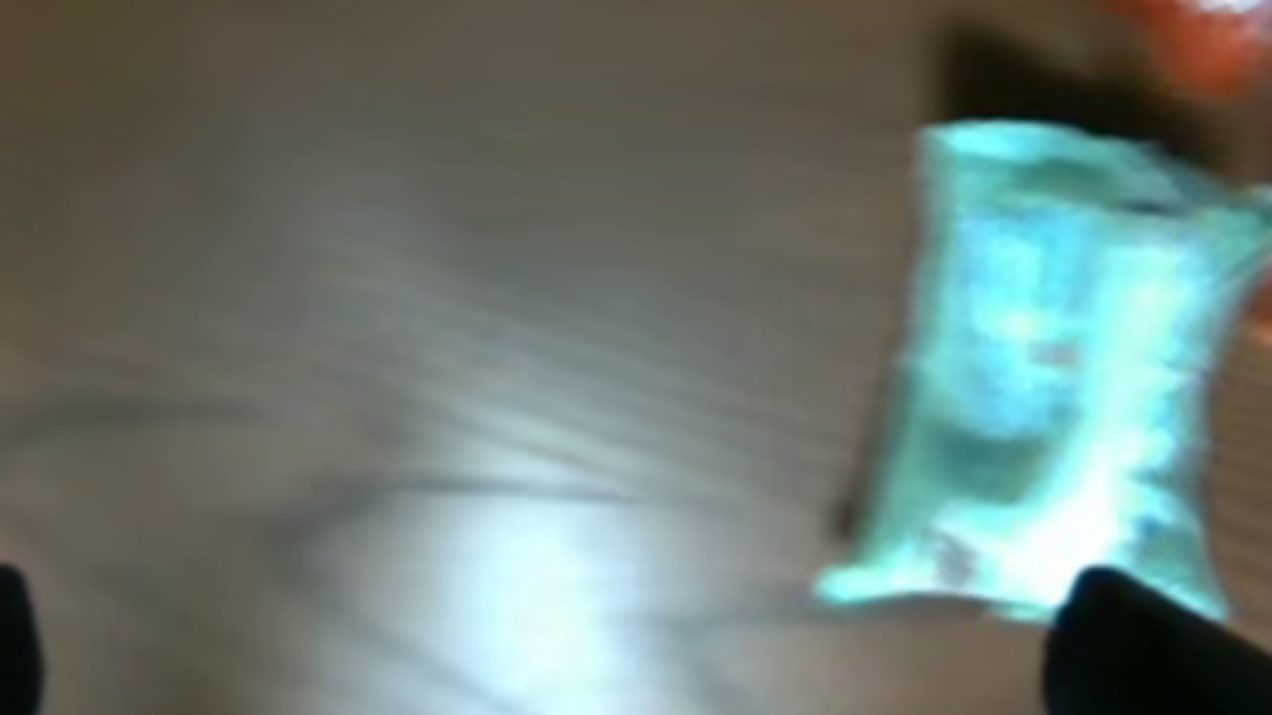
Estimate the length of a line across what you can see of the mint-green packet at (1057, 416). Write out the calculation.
Real size ≈ 10.5 cm
Opposite edges: (1018, 615), (1111, 144)
Apparent size = √((1111 − 1018)² + (615 − 144)²) = 480 px
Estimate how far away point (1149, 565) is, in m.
0.230
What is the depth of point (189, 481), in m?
0.294
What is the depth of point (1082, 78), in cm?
24.8
